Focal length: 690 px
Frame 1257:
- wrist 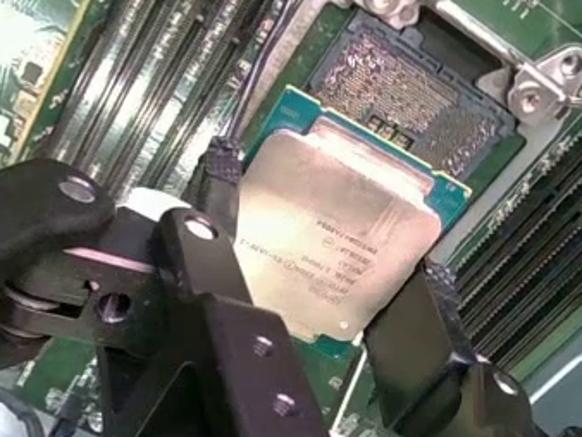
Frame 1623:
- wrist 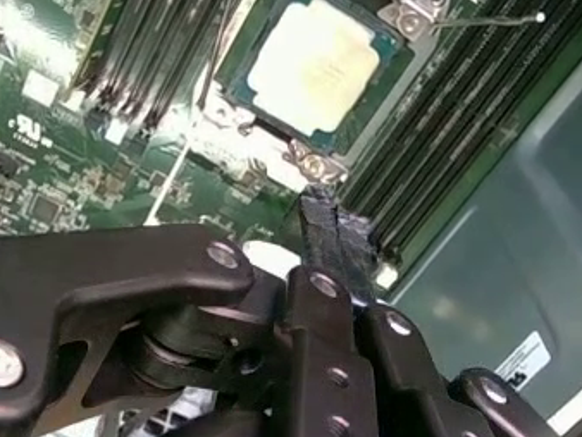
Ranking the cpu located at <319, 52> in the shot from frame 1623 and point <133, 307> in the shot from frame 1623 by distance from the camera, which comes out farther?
cpu located at <319, 52> in the shot from frame 1623
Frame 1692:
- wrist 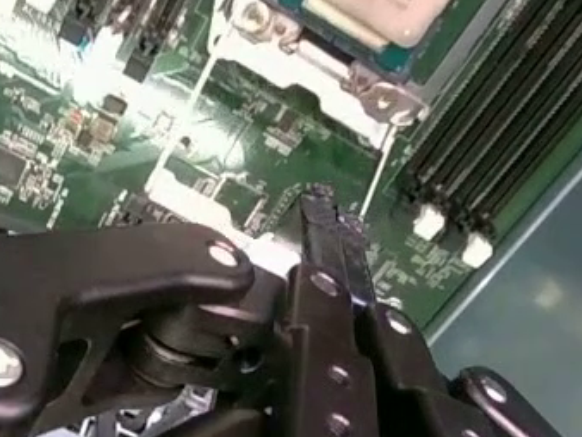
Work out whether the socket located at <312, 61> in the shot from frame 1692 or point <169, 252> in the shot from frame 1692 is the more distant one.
socket located at <312, 61> in the shot from frame 1692
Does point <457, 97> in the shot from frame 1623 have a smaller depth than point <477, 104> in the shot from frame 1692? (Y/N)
N
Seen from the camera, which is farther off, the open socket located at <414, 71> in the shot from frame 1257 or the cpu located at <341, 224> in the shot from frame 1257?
open socket
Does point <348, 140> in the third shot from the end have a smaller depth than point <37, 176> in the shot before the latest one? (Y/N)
Y
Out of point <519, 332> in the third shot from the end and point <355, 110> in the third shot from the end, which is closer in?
point <355, 110> in the third shot from the end
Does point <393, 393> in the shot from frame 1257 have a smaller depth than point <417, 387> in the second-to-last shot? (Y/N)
N
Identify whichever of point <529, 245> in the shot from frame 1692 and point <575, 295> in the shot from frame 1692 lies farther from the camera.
point <529, 245> in the shot from frame 1692
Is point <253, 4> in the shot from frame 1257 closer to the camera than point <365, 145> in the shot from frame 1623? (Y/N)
Y
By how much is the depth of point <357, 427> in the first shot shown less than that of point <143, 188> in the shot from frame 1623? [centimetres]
7.7
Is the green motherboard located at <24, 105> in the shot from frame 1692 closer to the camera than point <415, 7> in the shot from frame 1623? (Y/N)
Y
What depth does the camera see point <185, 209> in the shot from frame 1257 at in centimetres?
11.4
